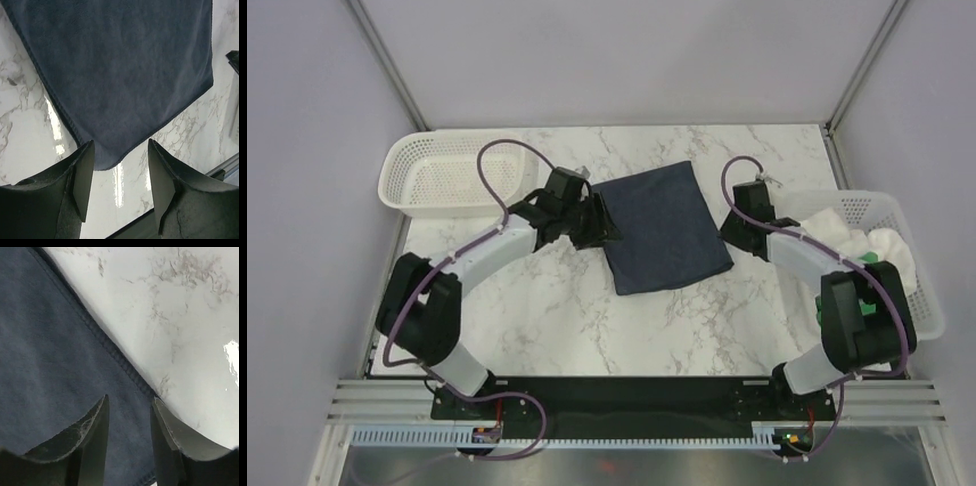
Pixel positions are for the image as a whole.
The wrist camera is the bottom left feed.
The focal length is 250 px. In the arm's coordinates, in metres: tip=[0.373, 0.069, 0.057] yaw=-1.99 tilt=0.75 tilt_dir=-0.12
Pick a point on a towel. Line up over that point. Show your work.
Towel: at (7, 343)
Spot straight below the gripper: (144, 387)
Gap right in the picture: about -0.125 m
Gap up in the picture: about 0.033 m
Picture right, in the arm's axes = (cos(yaw), sin(yaw)) = (cos(-1.99), sin(-1.99)) = (-0.407, -0.913)
Picture up, in the arm's axes = (-sin(yaw), cos(yaw)) = (0.913, -0.407)
Move = gap right * picture right + gap up * picture up = -0.125 * (-0.407, -0.913) + 0.033 * (0.913, -0.407) = (0.081, 0.101) m
Goal = tip + move = (0.373, 0.069) + (0.081, 0.101) = (0.454, 0.170) m
Length of the move = sqrt(0.081^2 + 0.101^2) = 0.129 m
Lined up before the move (within 0.02 m)? 0.129 >= 0.02, so no
